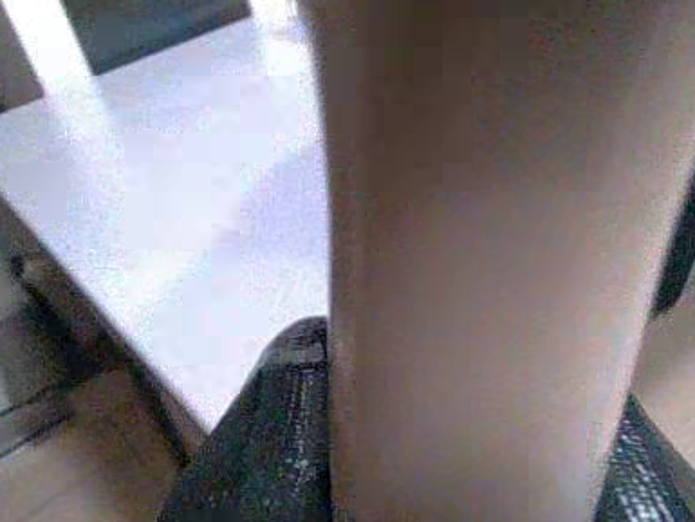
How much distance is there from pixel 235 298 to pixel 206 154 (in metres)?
0.204

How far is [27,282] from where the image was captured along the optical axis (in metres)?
1.100

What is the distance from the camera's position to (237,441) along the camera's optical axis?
0.220ft

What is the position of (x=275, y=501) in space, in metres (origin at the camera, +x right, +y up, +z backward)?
(-0.006, -0.019, -0.059)

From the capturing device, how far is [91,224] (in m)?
0.486

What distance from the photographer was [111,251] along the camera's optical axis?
1.460ft

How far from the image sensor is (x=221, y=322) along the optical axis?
13.95 inches

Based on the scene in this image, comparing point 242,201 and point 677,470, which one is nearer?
point 677,470

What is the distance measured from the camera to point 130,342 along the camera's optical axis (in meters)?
0.360

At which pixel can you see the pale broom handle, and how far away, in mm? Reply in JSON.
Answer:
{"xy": [500, 206], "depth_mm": 57}

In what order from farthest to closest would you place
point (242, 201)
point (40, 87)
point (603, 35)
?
point (40, 87) > point (242, 201) > point (603, 35)

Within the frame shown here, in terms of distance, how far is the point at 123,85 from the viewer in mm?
765

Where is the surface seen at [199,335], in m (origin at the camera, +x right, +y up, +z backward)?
(-0.069, -0.035, -0.349)

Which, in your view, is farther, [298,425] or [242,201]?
[242,201]

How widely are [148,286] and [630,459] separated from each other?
0.363 metres

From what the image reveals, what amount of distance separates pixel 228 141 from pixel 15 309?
705 mm

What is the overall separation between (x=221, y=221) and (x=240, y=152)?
0.324 feet

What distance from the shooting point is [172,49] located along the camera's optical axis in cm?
84.3
